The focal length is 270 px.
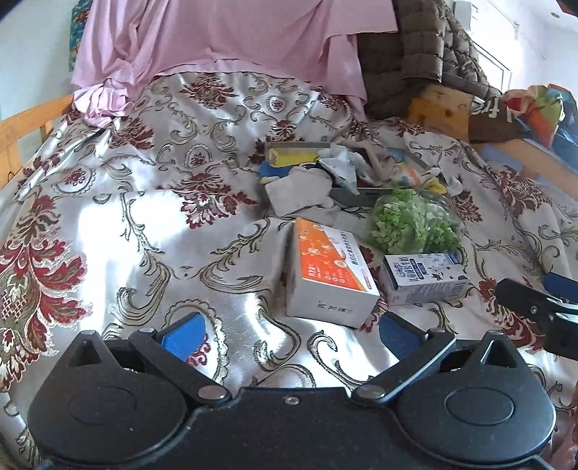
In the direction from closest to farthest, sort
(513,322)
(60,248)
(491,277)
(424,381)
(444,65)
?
(424,381), (60,248), (513,322), (491,277), (444,65)

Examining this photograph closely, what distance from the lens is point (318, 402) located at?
57 mm

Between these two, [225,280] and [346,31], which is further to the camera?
[346,31]

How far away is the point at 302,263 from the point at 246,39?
1.025m

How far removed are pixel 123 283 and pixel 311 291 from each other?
18.2cm

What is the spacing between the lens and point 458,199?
48.0 cm

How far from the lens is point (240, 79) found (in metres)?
0.671

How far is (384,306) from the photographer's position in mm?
271

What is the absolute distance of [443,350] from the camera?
0.250ft

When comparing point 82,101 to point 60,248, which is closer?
point 60,248

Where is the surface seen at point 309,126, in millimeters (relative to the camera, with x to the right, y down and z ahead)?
(44, -327, 664)

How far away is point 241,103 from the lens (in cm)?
63.1

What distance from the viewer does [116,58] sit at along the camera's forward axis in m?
0.675

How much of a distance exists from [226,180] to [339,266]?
283 mm

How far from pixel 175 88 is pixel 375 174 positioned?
60.2 centimetres

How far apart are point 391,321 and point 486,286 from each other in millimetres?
292

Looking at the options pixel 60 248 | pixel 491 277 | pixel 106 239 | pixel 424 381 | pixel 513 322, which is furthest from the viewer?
pixel 491 277

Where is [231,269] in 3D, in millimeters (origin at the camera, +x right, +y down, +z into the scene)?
(-64, 21, 278)

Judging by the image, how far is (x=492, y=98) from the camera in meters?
0.490

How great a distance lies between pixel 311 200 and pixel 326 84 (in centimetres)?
63.5

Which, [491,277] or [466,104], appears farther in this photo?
[466,104]

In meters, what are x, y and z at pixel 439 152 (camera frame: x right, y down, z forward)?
(0.368, -0.242, 0.572)

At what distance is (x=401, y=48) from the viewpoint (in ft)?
2.202
